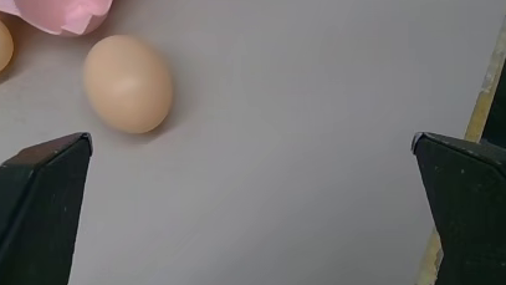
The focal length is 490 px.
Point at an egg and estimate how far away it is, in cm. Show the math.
Pixel: (128, 86)
Endpoints: (128, 36), (128, 132)
Size in the image = 132 − 36 = 96 px
Real size ≈ 4.3 cm
Depth = focal length × real size ÷ size in the image = 490 × 4.3 ÷ 96 = 21.9 cm
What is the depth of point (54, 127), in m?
0.236
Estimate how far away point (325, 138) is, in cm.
21.9
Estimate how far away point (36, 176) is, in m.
0.074
